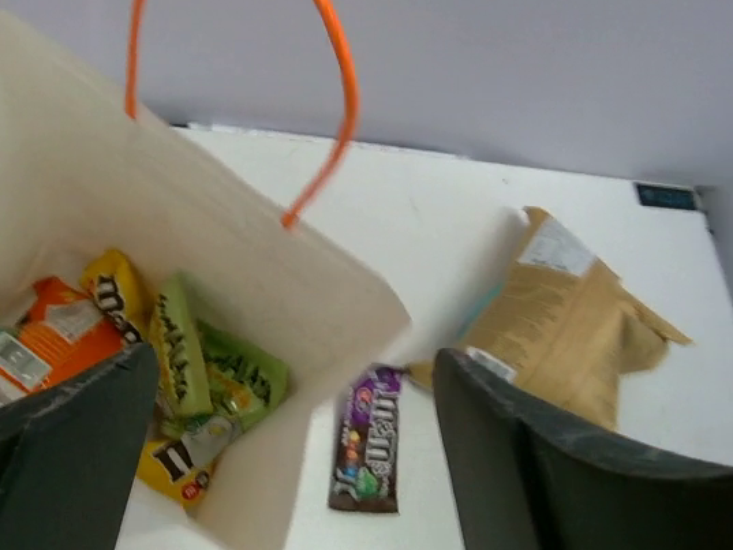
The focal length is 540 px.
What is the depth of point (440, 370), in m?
0.144
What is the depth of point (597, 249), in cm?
63.5
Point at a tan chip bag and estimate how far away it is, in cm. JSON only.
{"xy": [575, 328], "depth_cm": 44.7}
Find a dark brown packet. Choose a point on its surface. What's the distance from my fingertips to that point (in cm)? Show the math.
Where the fingertips would meet: at (292, 359), depth ≈ 14.9 cm
Dark brown packet: at (370, 437), depth ≈ 46.0 cm
Ahead = object depth - fingertip depth = 46.0 - 14.9 = 31.1 cm
Right of the fingertips ≈ 5.6 cm
Down from the fingertips ≈ 10.2 cm
Total distance = sqrt(ahead^2 + right^2 + down^2) = sqrt(31.1^2 + 5.6^2 + 10.2^2) = 33.2 cm
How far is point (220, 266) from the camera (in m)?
0.282
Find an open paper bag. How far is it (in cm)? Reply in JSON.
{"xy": [49, 212], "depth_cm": 33.1}
